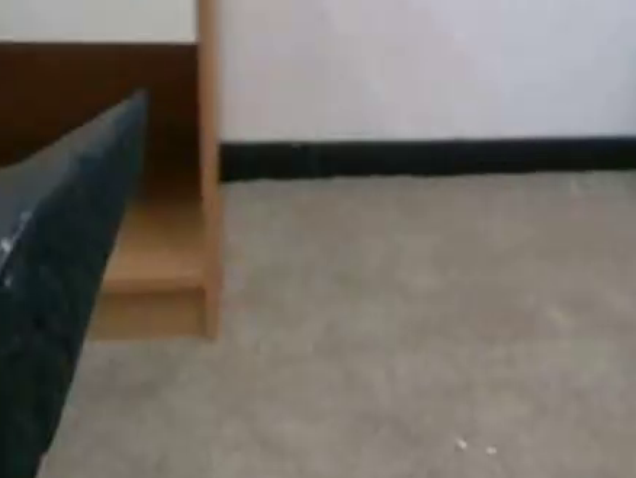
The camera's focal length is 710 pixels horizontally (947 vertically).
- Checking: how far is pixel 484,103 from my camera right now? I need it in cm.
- 113.6 cm
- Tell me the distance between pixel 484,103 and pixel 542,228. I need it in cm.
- 18.7 cm
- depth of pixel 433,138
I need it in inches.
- 45.2 in
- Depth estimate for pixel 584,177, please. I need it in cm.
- 118.5 cm
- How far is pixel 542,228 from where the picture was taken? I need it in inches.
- 41.5 in
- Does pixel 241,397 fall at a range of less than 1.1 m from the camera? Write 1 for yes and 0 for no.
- 1
